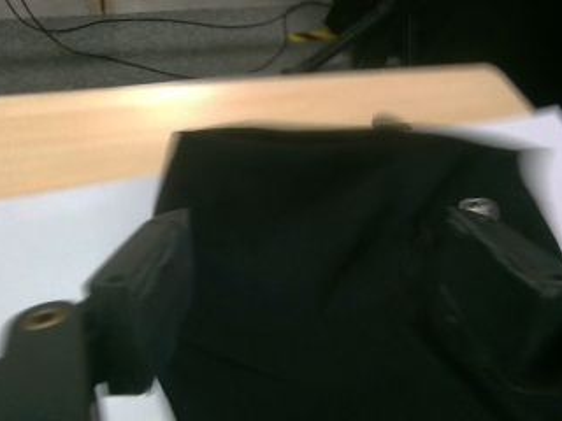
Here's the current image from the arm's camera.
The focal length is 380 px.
Compute the norm of the vector from the wooden strip seen at (39, 139) to the black cloth seen at (302, 264). Report lengths in metres. No need to be exact. Number only.
0.20
Is the surface at (555, 365) nearer to the camera than the wooden strip seen at (39, 139), or the other way round?
surface at (555, 365)
Would you say the black cloth seen at (302, 264) lies more than 0.1 m from where the camera is?
Yes
Camera distance of the surface at (209, 309)? Report lengths in metres. No need to be exact. Number only.
0.21
